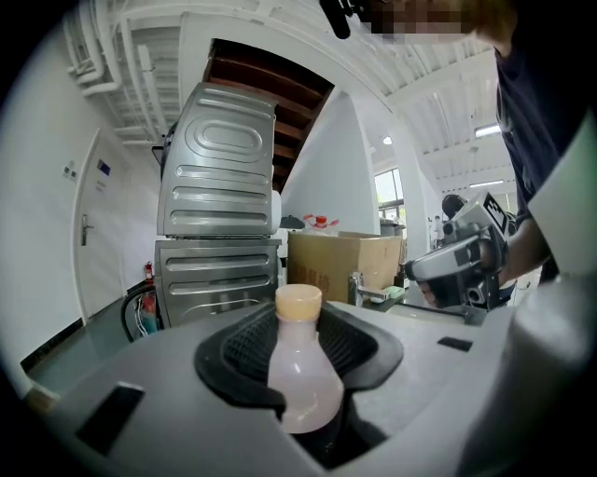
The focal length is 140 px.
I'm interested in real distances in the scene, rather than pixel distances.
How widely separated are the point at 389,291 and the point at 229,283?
2.459 ft

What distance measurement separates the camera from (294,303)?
102 mm

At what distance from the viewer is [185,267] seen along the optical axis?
443mm

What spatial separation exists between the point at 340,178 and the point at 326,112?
92.7 cm

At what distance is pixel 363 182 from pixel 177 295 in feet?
4.604

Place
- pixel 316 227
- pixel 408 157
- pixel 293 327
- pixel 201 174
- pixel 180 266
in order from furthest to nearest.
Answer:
1. pixel 408 157
2. pixel 316 227
3. pixel 201 174
4. pixel 180 266
5. pixel 293 327

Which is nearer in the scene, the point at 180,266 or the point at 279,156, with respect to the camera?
the point at 180,266

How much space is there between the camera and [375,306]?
51.5cm

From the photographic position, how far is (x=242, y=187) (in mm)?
570

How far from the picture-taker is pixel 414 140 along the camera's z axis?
1861 mm

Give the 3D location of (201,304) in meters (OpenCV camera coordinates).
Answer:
(-0.386, 0.274, 0.463)

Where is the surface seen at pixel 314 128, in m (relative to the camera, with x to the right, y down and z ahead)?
(0.213, -1.350, 1.499)

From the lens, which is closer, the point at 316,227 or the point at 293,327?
the point at 293,327

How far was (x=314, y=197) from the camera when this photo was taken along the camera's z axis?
1.667 metres

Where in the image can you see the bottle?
(300, 374)

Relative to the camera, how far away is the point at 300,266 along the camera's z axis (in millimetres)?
845

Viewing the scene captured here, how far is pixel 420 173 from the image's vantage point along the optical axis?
4.383 feet

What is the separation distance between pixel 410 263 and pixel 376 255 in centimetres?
52.5
